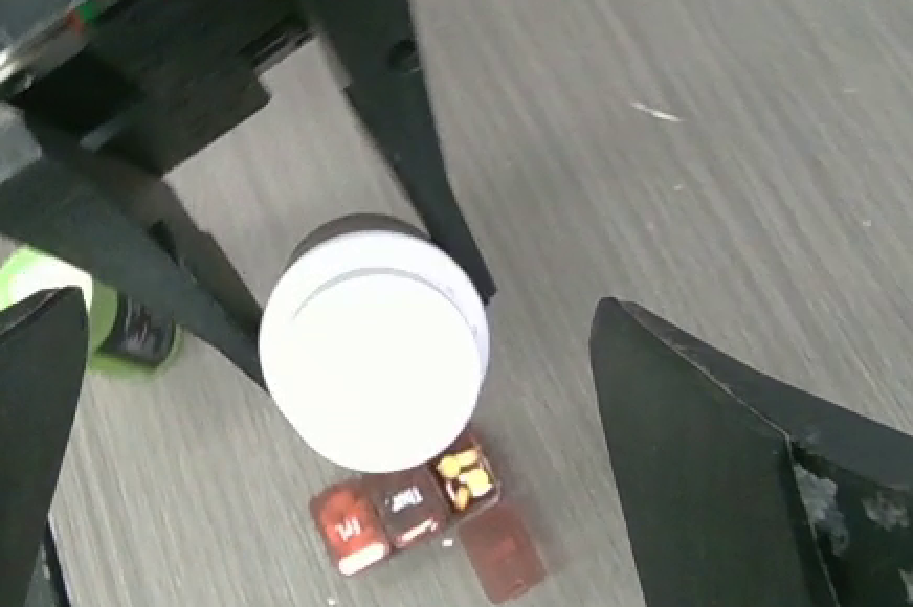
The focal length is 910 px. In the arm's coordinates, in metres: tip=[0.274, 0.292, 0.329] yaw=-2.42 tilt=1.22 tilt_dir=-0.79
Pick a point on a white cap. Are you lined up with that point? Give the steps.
White cap: pixel (377, 338)
Where the gripper would land, going straight down: (355, 342)
Gap right in the image ~ 0.004 m
Gap up in the image ~ 0.002 m
Image right, in the arm's axes = (cos(yaw), sin(yaw)) = (cos(-2.42), sin(-2.42)) = (-0.751, -0.661)
Image up, in the arm's axes = (-sin(yaw), cos(yaw)) = (0.661, -0.751)
Move = gap right * image right + gap up * image up = 0.004 * (-0.751, -0.661) + 0.002 * (0.661, -0.751) = (-0.002, -0.004) m
New position = tip + move = (0.274, 0.292) + (-0.002, -0.004) = (0.272, 0.288) m
Distance to move = sqrt((-0.002)**2 + (-0.004)**2) = 0.004 m
Lined up (within 0.02 m)? 0.004 < 0.02, so yes
